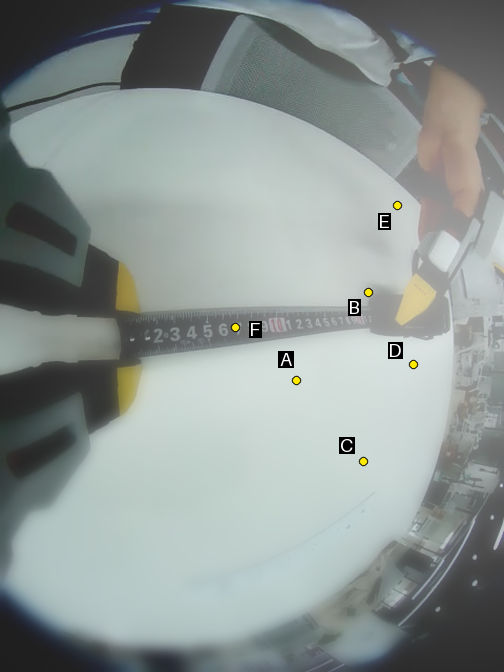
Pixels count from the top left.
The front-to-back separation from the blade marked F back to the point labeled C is 8.2 centimetres.
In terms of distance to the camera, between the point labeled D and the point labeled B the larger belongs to the point labeled D.
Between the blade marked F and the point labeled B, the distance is 16.9 centimetres.
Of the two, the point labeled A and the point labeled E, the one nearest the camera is the point labeled A.
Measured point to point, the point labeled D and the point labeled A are 24.2 centimetres apart.
